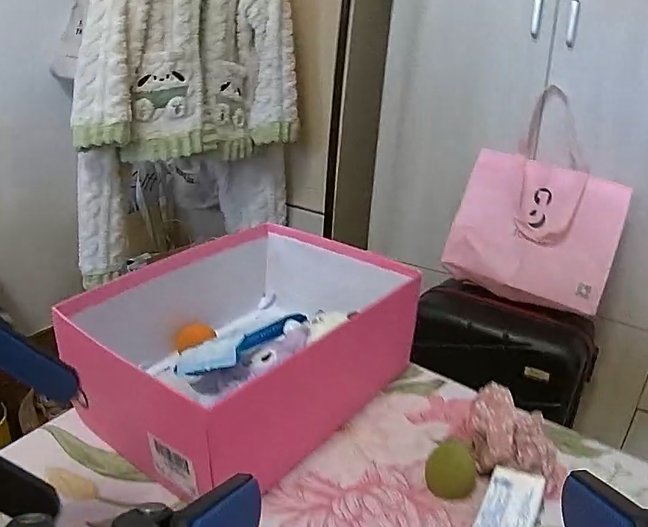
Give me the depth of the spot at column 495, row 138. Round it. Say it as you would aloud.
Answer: forty-two inches
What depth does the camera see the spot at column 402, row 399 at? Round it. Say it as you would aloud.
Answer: twenty inches
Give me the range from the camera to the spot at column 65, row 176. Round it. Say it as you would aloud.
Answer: sixty-four inches
